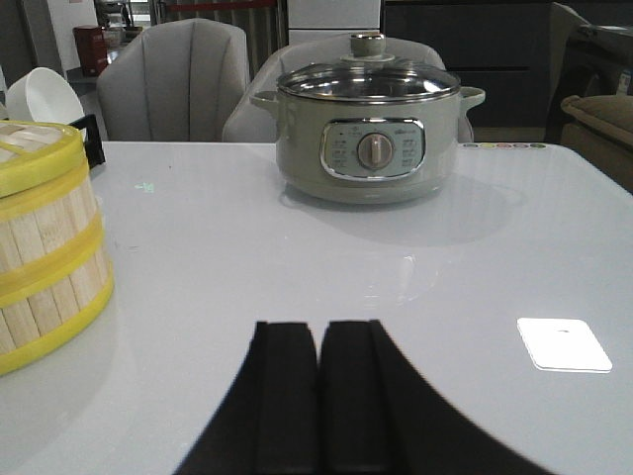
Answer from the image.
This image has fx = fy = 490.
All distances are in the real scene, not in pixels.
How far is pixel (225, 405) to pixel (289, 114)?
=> approx 54.0 cm
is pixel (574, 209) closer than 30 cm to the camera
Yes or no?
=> No.
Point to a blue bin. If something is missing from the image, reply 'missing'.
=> missing
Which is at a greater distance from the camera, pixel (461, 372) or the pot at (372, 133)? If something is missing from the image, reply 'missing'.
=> The pot at (372, 133) is the farther one.
